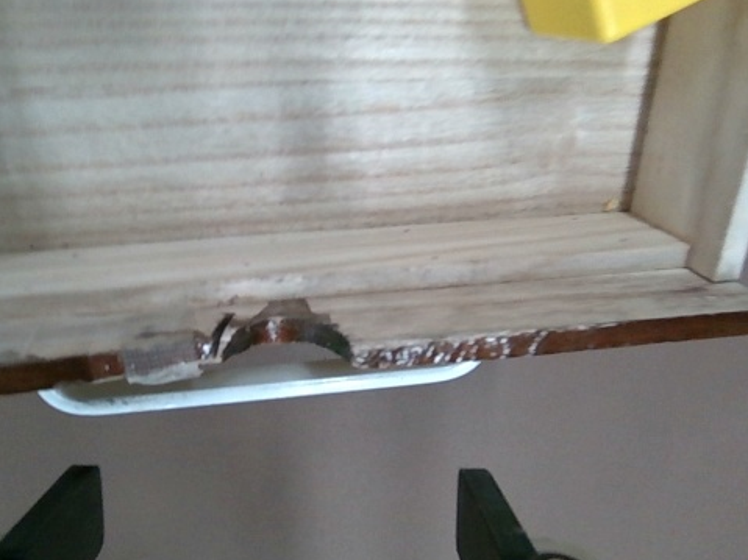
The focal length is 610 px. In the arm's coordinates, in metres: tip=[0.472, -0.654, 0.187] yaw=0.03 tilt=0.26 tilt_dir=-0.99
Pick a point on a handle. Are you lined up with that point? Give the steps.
Handle: pixel (266, 389)
Spot straight below the gripper: (265, 395)
Gap right in the image ≈ 0.000 m
Gap up in the image ≈ 0.002 m
Image right, in the arm's axes = (cos(yaw), sin(yaw)) = (cos(0.03), sin(0.03)) = (1.000, 0.030)
Image up, in the arm's axes = (-sin(yaw), cos(yaw)) = (-0.030, 1.000)
Move = gap right * image right + gap up * image up = 0.000 * (1.000, 0.030) + 0.002 * (-0.030, 1.000) = (0.000, 0.002) m
Goal = tip + move = (0.472, -0.654) + (0.000, 0.002) = (0.472, -0.652) m
Length of the move = sqrt(0.000^2 + 0.002^2) = 0.002 m
Lined up (within 0.02 m)? 0.002 < 0.02, so yes
